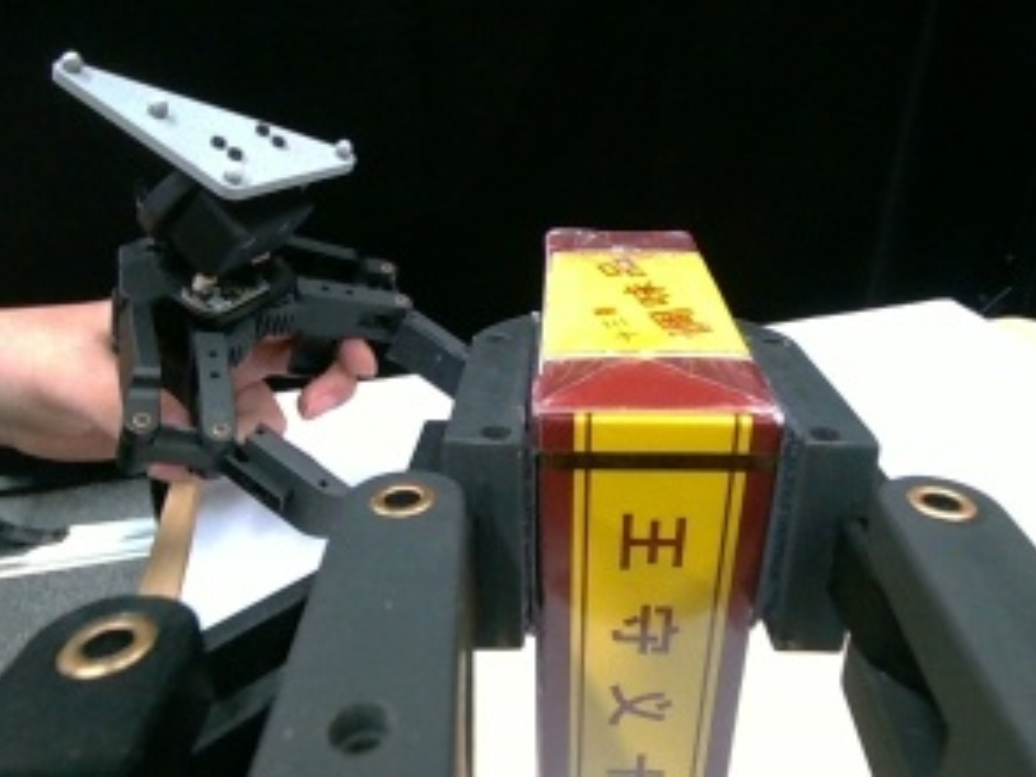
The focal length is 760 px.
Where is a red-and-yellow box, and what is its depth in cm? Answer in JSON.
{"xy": [652, 404], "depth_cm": 8.0}
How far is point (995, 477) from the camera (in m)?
0.373
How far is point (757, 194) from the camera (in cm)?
120.5
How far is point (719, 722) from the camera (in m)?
0.097
